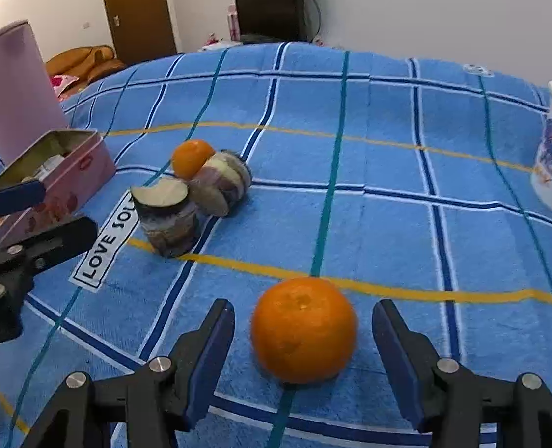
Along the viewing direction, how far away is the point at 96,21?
2810 millimetres
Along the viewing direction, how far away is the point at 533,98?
219 millimetres
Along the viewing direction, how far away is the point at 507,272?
138 millimetres
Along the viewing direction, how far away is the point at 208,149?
234 millimetres
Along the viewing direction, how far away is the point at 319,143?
263 millimetres
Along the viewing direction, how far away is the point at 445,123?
251 millimetres
